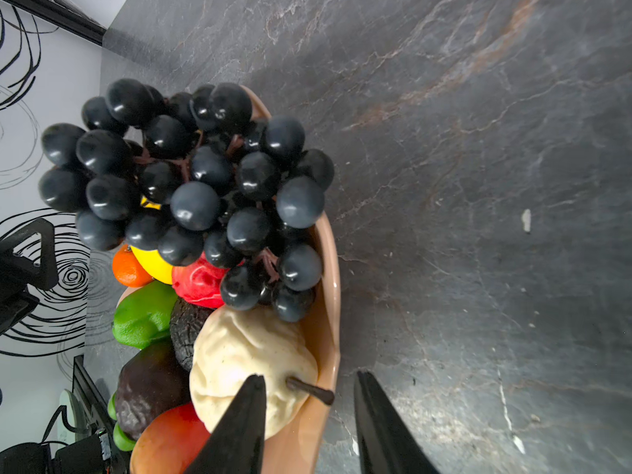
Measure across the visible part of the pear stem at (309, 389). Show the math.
Actual size ≈ 2.0 cm
Opposite edges: (285, 380), (334, 400)
Apparent size = √((334 − 285)² + (400 − 380)²) = 53 px
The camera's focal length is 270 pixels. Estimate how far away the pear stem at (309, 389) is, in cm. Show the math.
Depth = focal length × actual size ÷ apparent size = 270 × 2.0 ÷ 53 = 10.2 cm
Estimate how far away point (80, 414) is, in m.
0.53
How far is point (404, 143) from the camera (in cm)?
15.1
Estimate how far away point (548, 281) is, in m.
0.11
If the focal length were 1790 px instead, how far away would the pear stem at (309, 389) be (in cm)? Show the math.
Depth = focal length × actual size ÷ apparent size = 1790 × 2.0 ÷ 53 = 67.5 cm
